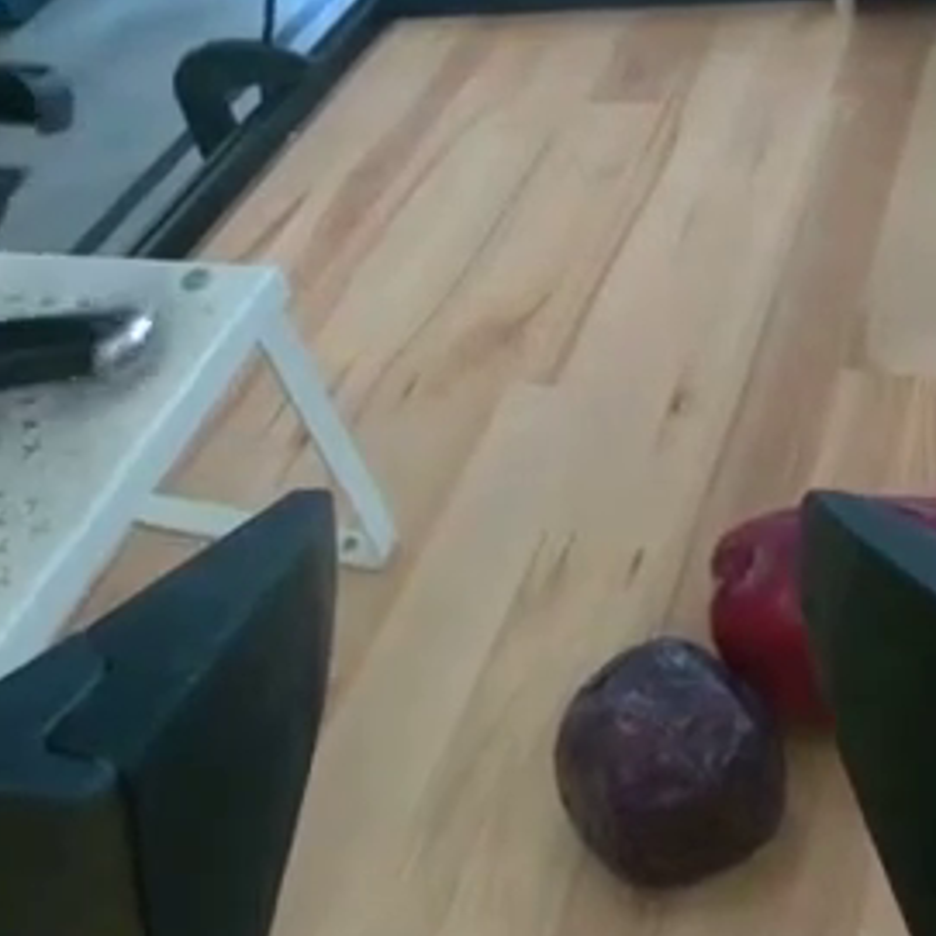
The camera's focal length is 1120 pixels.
Q1. What's the minimum gripper opening that fits around the wrinkled dark purple fruit near (x=664, y=747)? (Unit: meters)
A1. 0.059m

